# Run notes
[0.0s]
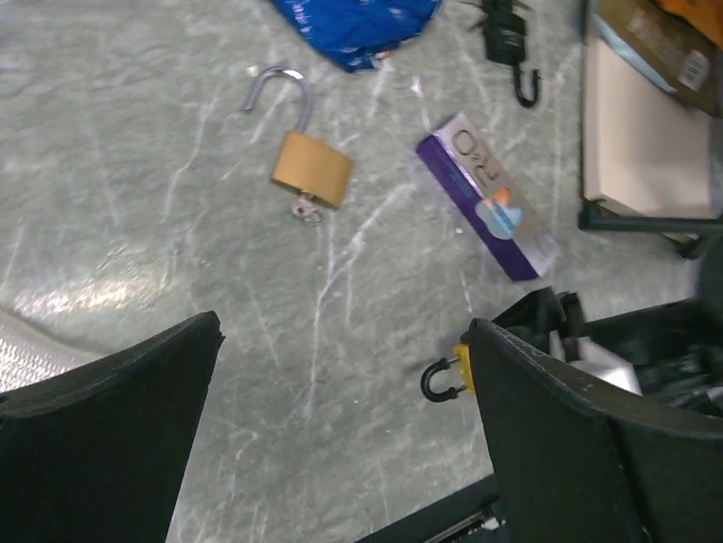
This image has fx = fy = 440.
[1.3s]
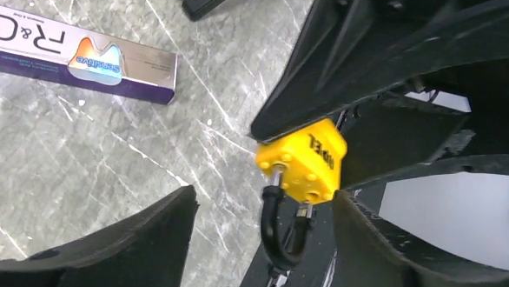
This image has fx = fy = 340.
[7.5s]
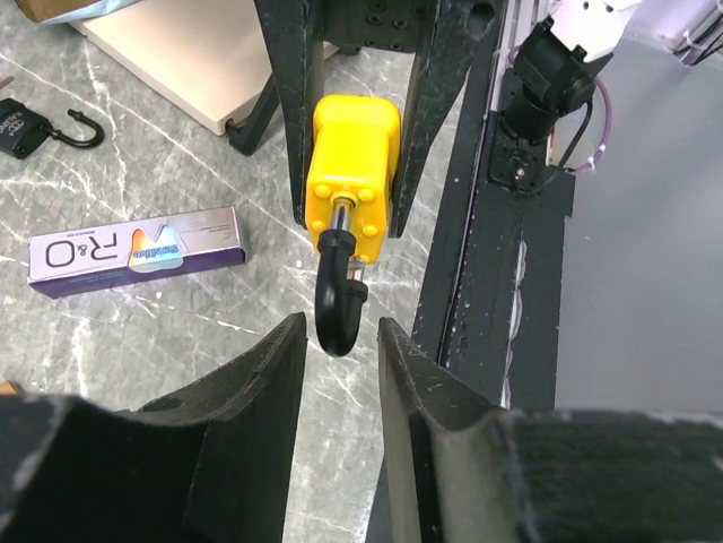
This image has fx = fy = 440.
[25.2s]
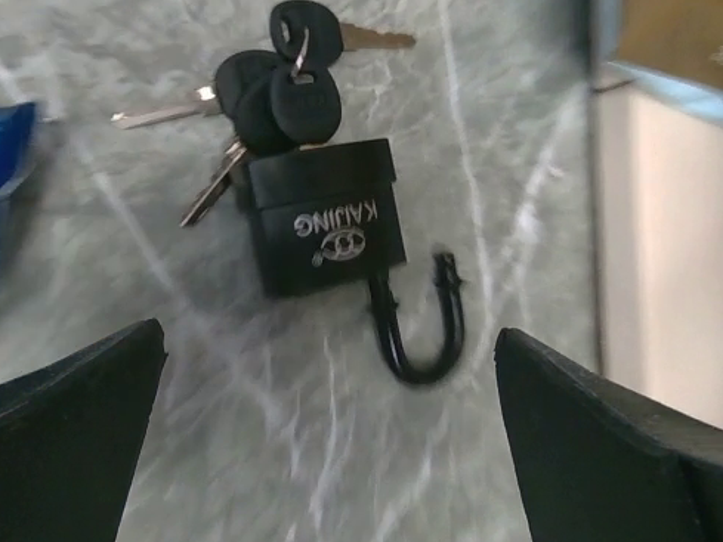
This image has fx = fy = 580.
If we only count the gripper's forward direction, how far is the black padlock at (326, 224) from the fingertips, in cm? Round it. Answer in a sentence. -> I'd say 6 cm.
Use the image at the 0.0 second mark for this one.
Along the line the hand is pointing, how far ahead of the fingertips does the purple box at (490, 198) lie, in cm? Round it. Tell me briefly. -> Around 27 cm to go.
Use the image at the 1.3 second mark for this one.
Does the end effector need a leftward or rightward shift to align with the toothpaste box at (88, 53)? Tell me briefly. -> Left, that's it.
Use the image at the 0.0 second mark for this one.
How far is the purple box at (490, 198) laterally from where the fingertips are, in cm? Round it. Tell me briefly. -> Approximately 13 cm right.
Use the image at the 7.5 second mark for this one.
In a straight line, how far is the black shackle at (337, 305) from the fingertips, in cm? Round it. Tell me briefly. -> Looks like 3 cm.
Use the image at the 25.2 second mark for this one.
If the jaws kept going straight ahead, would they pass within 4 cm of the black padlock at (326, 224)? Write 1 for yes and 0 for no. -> 1
